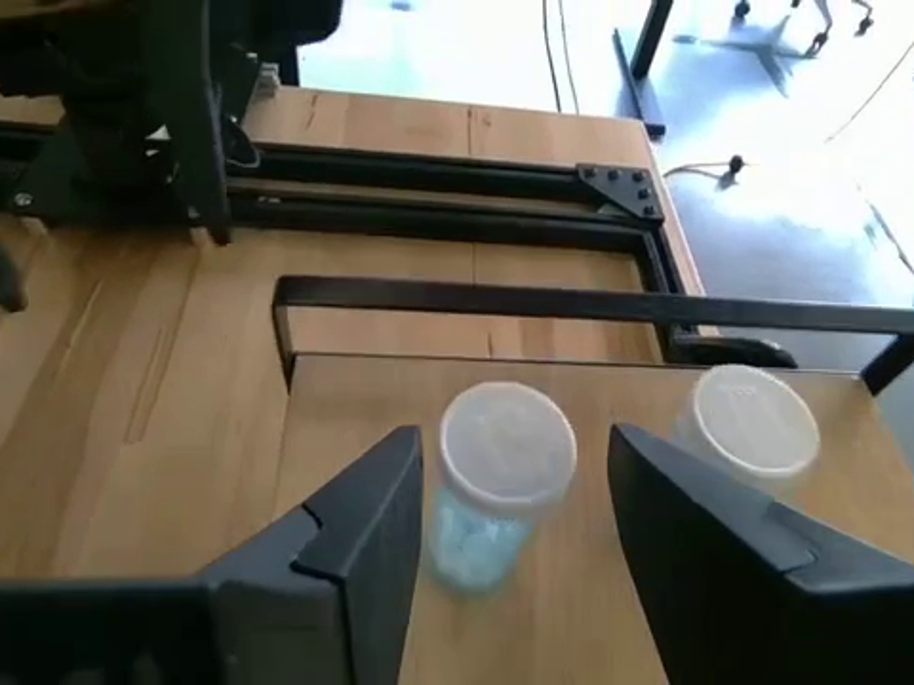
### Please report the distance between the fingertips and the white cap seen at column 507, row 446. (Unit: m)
0.006

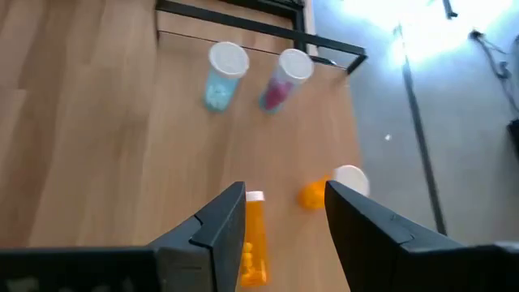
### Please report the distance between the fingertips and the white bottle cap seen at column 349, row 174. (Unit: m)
0.079

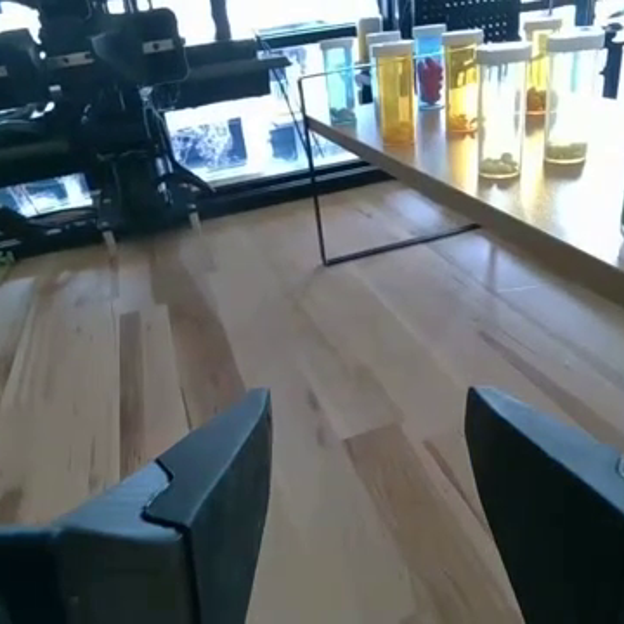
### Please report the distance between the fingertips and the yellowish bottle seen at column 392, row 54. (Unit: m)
0.289

